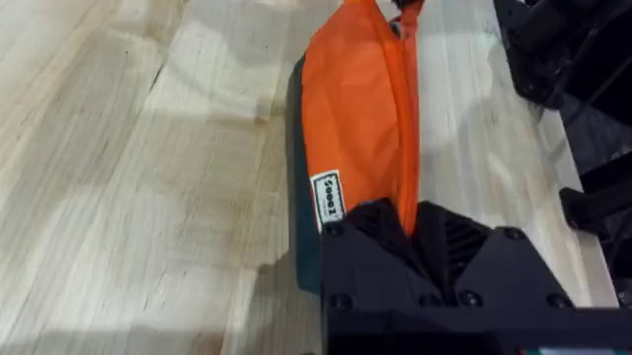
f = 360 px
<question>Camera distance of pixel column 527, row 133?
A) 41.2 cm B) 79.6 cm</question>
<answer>A)</answer>
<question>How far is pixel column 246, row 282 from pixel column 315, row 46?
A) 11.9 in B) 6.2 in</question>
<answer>B)</answer>
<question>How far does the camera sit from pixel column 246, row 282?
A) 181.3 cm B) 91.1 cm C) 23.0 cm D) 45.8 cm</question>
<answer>C)</answer>
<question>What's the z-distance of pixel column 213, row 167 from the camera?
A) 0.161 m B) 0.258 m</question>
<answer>B)</answer>
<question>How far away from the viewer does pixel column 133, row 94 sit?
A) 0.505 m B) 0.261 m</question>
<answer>B)</answer>
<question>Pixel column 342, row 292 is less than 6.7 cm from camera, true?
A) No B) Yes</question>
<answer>A)</answer>
